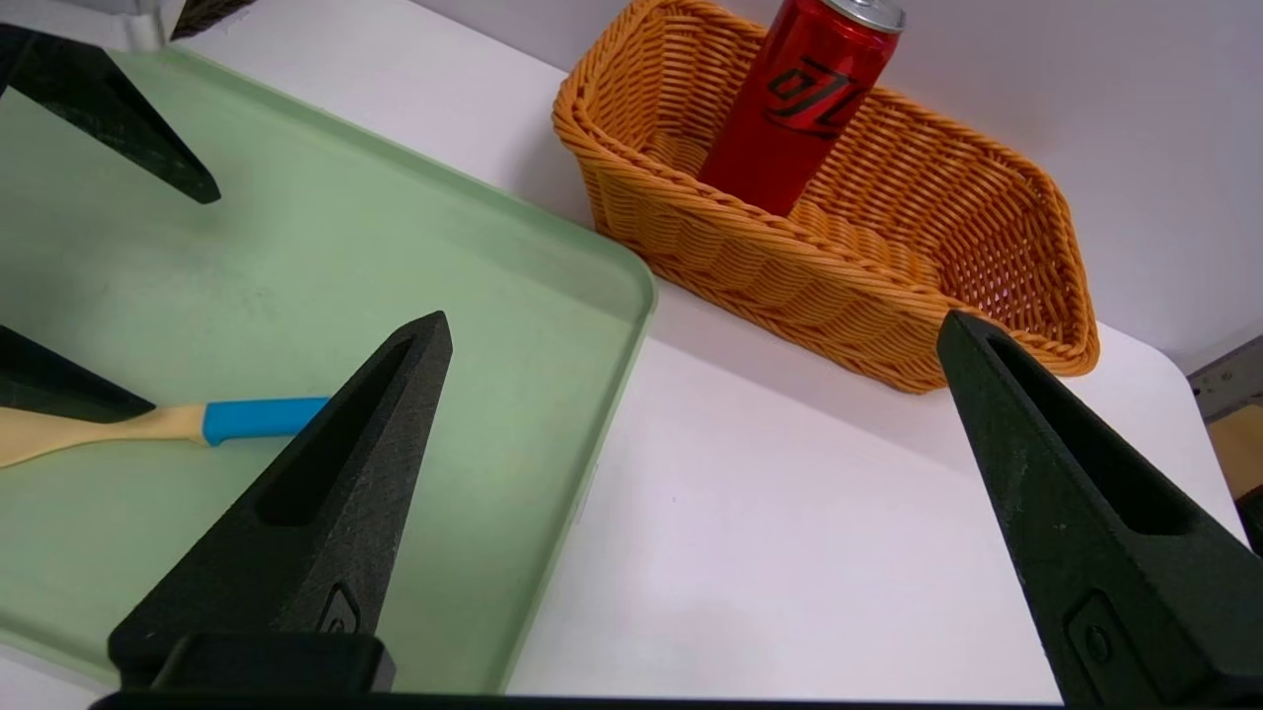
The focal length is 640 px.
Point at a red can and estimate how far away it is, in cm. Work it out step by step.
Position in the image: (831, 40)
Opposite edges: (751, 68), (850, 118)
Size in pixels = √((850 − 751)² + (118 − 68)²) = 111 px
Real size ≈ 5.2 cm
Distance = focal length × real size / size in pixels = 640 × 5.2 / 111 = 30.0 cm
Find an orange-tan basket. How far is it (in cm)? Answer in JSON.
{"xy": [928, 230], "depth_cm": 44.4}
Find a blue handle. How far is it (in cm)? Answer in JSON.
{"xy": [252, 417], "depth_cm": 24.0}
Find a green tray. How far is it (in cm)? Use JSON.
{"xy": [230, 299], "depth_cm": 28.3}
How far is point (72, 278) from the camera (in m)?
0.267
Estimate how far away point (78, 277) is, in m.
0.268
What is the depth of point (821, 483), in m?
0.323
